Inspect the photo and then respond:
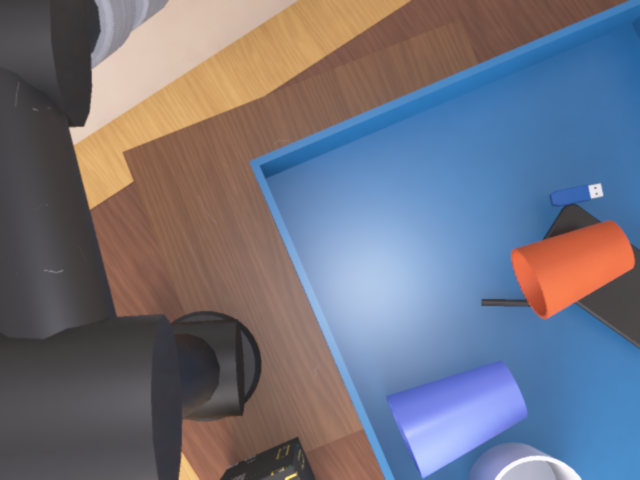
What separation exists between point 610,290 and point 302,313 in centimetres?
28.3

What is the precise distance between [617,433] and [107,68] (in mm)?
961

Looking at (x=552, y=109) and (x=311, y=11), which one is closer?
(x=552, y=109)

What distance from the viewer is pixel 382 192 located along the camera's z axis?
87.4cm

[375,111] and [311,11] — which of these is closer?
[375,111]

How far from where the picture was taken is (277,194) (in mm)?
873

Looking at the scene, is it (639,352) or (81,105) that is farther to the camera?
(639,352)

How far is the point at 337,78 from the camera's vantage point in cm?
88.8

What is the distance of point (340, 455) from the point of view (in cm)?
85.2

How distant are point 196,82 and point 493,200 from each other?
3.047ft

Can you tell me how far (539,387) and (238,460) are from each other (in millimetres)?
287

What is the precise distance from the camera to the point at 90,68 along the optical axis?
1.549ft

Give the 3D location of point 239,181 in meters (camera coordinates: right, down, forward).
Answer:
(-0.077, -0.056, 0.877)

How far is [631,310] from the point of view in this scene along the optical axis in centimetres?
84.0

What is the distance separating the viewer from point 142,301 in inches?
34.12

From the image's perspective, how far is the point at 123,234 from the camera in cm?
87.3

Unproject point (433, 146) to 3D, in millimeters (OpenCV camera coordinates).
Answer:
(108, -89, 878)
